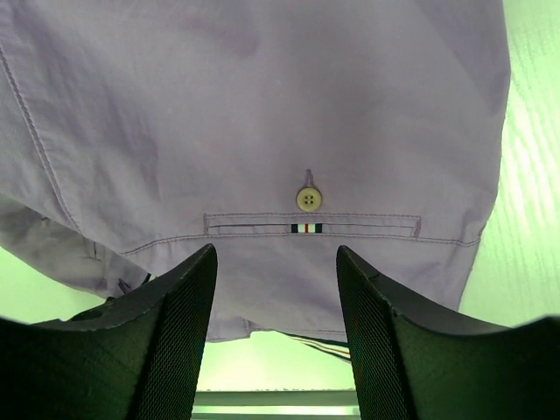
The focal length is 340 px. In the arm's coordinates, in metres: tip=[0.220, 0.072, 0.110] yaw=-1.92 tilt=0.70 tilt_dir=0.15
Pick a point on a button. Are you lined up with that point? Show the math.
Button: pixel (310, 199)
Spot straight below the gripper: (319, 209)
Gap right in the image ~ -0.006 m
Gap up in the image ~ 0.006 m
Image right, in the arm's axes = (cos(yaw), sin(yaw)) = (cos(-1.92), sin(-1.92)) = (-0.342, -0.940)
Image up, in the arm's axes = (-sin(yaw), cos(yaw)) = (0.940, -0.342)
Move = gap right * image right + gap up * image up = -0.006 * (-0.342, -0.940) + 0.006 * (0.940, -0.342) = (0.008, 0.004) m
New position = tip + move = (0.220, 0.072) + (0.008, 0.004) = (0.228, 0.076) m
Distance to move = sqrt(0.008**2 + 0.004**2) = 0.009 m
Lined up (within 0.02 m)? 0.009 < 0.02, so yes
